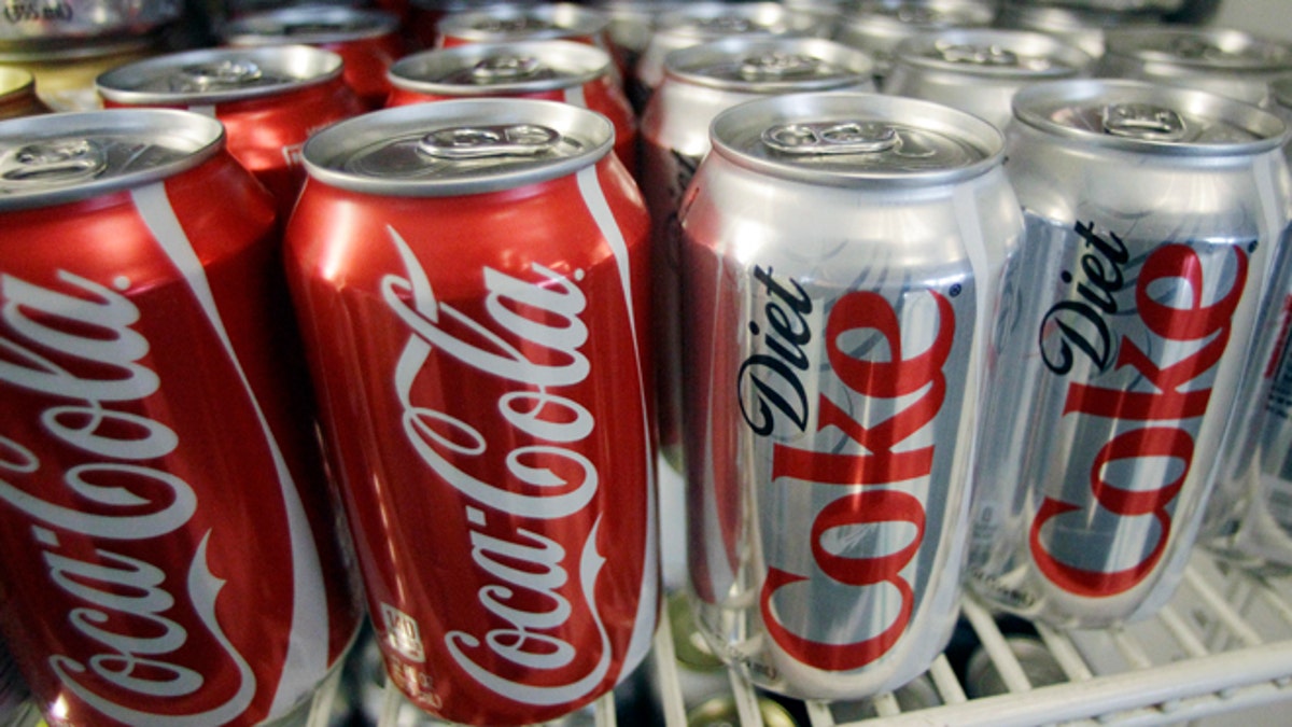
Question: Given 0.3 m, is the coca-cola can at pixel (487, 393) nearer the camera than that?
Answer: Yes

Question: Which of the aluminum can at pixel (836, 381) and point (733, 530) is the camera farther from?
Answer: Point (733, 530)

Question: the depth at the can lid at pixel (459, 148)?
Answer: 0.215 m

Question: what depth is point (539, 422) at
Answer: 0.203 m

